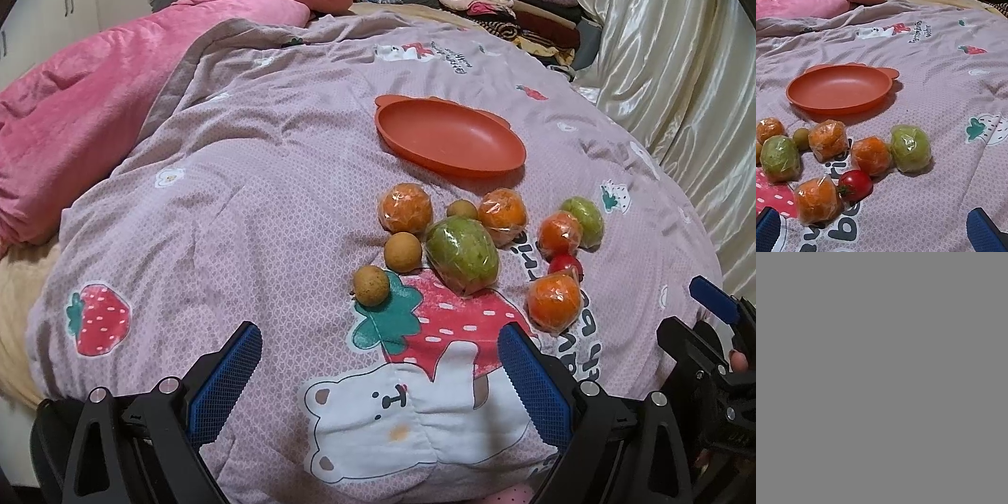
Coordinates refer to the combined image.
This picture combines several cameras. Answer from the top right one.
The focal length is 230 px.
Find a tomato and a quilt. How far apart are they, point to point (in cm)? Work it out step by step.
Tomato: at (856, 185), depth ≈ 20.0 cm
Quilt: at (989, 162), depth ≈ 20.7 cm
Difference across the image ≈ 13.1 cm
Depth difference = 20.7 - 20.0 = 0.7 cm
Distance = √(difference across the image² + depth difference²) = √(13.1² + 0.7²) = 13.1 cm
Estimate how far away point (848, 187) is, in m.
0.199
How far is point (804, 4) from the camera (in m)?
0.662
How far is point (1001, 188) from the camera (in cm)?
18.3
